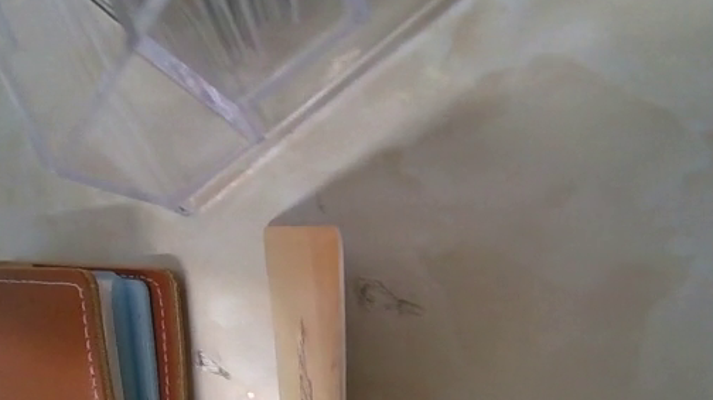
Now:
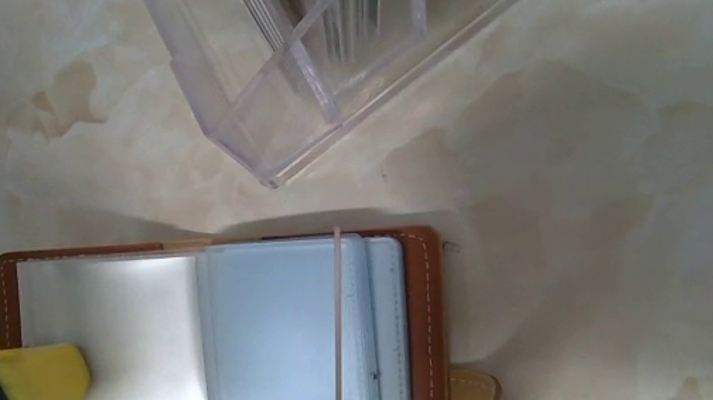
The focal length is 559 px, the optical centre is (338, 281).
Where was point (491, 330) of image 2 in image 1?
out of view
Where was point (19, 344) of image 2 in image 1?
moved
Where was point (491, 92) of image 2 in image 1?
[465, 99]
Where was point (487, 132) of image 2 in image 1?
[459, 155]
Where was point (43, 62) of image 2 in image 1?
out of view
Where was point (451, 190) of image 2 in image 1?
[411, 232]
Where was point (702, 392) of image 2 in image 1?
out of view
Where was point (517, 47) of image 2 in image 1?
[501, 34]
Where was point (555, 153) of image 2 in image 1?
[553, 189]
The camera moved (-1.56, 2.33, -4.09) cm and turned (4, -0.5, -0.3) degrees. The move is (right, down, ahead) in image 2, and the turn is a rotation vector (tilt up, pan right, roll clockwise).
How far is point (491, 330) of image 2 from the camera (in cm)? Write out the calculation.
Match in image 1: out of view, so can't triangulate
Depth by eye ≈ 15.2 cm
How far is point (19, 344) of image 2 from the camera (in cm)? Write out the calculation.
Match in image 1: it moved, so can't triangulate
Depth by eye ≈ 19.2 cm
